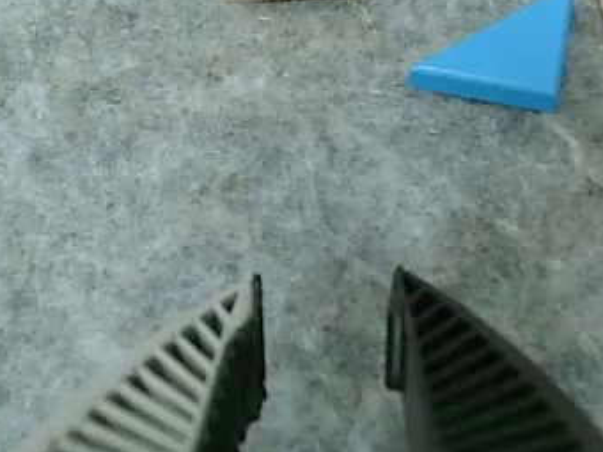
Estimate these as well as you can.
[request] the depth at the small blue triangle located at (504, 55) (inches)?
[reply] Approx. 7.2 in.
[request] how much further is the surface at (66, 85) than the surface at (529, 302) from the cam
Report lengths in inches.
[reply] Approx. 1.4 in.
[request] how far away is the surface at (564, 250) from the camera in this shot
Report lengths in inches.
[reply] Approx. 6.8 in.
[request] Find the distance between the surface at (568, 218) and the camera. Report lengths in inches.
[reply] Approx. 6.9 in.
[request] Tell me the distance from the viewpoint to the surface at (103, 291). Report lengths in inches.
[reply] Approx. 7.2 in.
